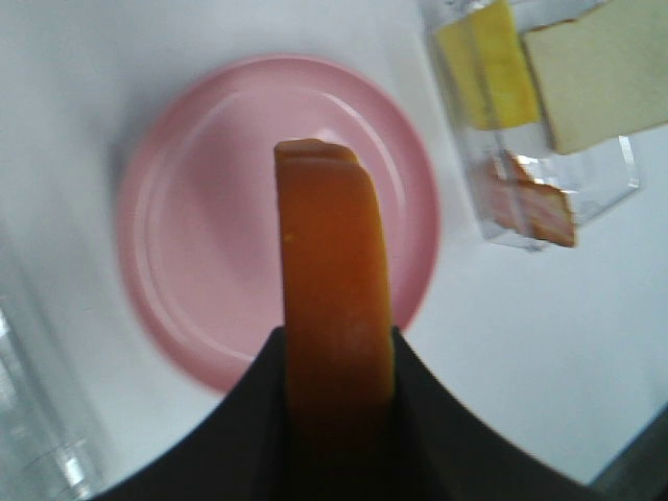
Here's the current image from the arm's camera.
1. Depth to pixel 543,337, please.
Roughly 0.444 m
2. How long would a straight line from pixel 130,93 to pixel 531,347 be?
Roughly 0.364 m
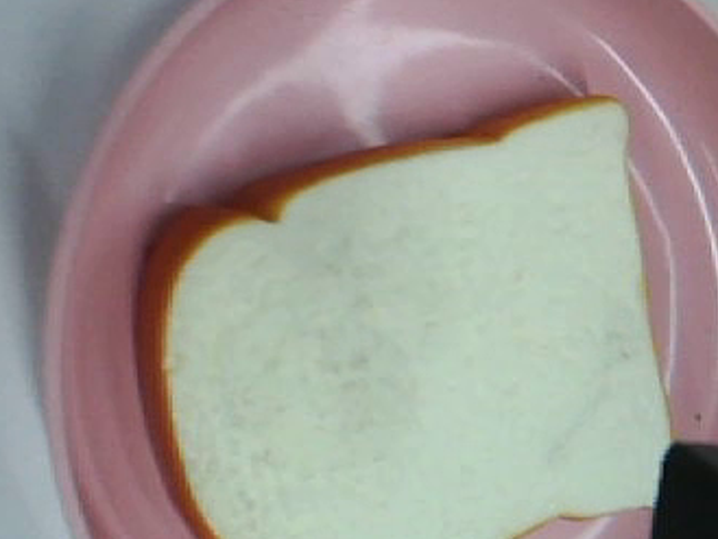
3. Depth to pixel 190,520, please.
Roughly 0.244 m
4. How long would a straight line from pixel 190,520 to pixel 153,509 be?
Roughly 0.009 m
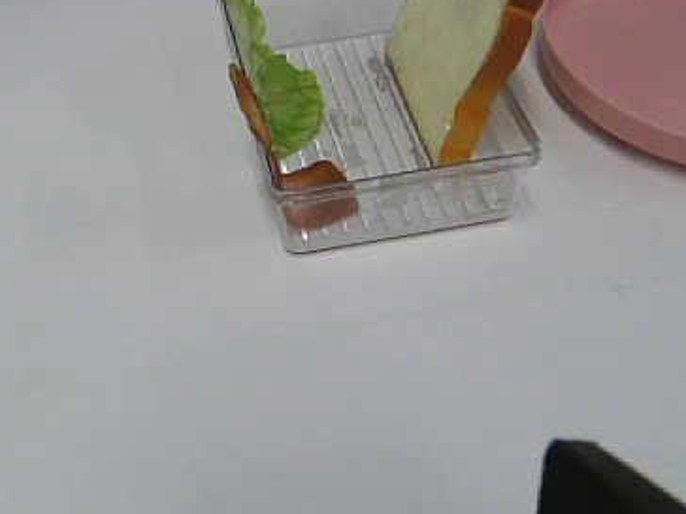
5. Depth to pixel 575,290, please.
Roughly 0.466 m
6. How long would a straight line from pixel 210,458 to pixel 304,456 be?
Roughly 0.041 m
